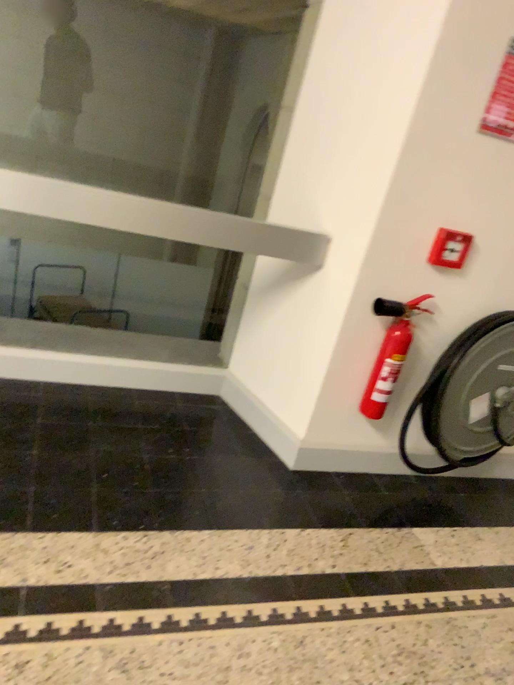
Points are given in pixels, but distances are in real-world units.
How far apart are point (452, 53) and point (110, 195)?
121cm

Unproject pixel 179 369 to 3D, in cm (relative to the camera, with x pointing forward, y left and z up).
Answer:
(273, 38, -14)

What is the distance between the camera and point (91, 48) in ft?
6.76

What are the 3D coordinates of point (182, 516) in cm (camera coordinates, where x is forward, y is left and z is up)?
(196, 26, -61)

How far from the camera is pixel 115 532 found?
5.96ft

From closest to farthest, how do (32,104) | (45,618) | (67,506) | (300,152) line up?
(45,618)
(67,506)
(32,104)
(300,152)

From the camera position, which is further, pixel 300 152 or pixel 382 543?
pixel 300 152

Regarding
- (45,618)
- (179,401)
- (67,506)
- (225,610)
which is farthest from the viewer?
(179,401)

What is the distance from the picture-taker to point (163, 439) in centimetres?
236

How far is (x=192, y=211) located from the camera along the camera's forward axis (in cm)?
201

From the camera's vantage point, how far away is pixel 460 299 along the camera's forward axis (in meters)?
2.29

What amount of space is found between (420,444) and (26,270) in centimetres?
188

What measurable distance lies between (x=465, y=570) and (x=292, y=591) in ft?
2.37

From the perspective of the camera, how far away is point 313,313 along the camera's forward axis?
2301mm

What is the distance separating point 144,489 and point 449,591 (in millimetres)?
1124

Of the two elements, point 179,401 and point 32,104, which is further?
point 179,401

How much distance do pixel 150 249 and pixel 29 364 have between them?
73cm

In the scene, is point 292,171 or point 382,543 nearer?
point 382,543

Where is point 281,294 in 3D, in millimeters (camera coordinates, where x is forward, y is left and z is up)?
(2453, -99, 200)

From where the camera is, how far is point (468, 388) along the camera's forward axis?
228 cm

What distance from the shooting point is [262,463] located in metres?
2.40

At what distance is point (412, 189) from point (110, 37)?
123cm

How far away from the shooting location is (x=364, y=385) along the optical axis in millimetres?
2326
